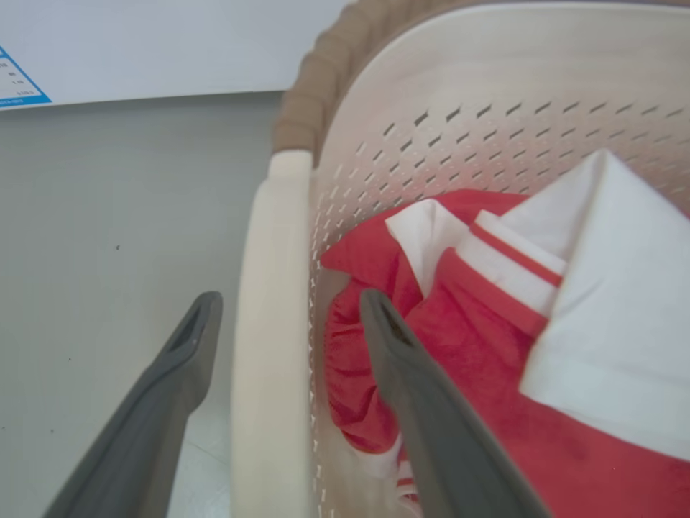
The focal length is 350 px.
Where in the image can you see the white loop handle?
(269,324)

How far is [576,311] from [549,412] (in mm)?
37

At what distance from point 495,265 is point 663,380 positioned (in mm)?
57

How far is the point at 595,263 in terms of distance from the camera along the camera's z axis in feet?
0.368

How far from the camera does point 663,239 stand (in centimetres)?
11.2

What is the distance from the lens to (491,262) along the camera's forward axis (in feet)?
0.454

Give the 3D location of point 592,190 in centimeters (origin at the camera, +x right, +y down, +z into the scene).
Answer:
(7.5, -2.1, 11.4)

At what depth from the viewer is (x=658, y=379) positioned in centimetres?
11.2

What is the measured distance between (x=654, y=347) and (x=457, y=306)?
5.8 centimetres

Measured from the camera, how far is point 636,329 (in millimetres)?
111

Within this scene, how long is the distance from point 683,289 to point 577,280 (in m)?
0.030

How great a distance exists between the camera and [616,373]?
11.2 cm

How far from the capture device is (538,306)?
12.2 cm

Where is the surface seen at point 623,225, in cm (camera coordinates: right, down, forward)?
(8.2, -1.0, 11.2)

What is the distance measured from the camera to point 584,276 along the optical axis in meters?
0.112
